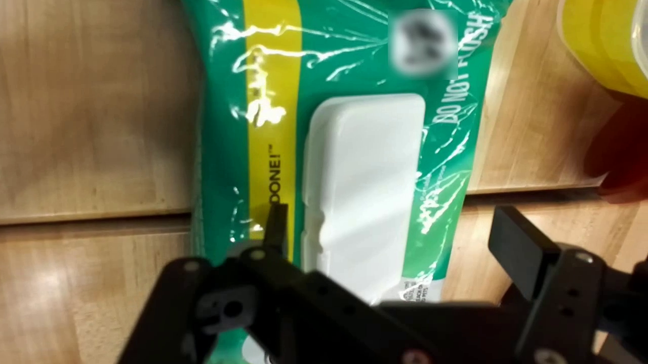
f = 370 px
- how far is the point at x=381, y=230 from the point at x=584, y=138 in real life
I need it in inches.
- 7.9 in
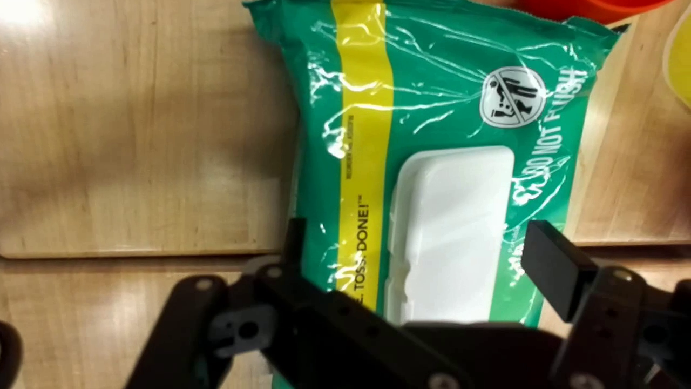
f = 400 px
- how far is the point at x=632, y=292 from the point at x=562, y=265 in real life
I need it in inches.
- 1.0 in
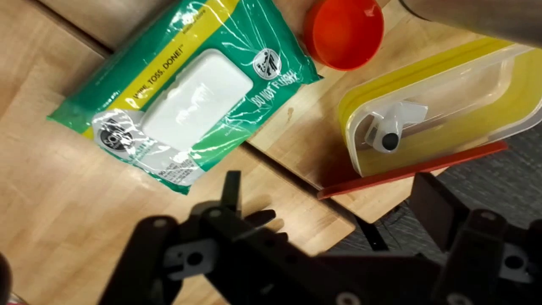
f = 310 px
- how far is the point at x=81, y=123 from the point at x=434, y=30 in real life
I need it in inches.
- 15.5 in
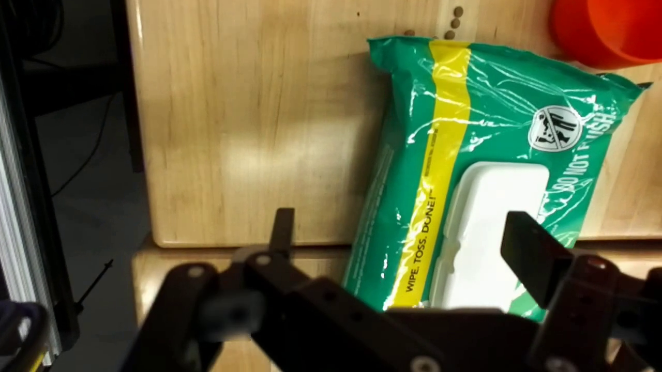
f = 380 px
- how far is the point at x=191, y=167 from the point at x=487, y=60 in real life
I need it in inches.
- 7.4 in
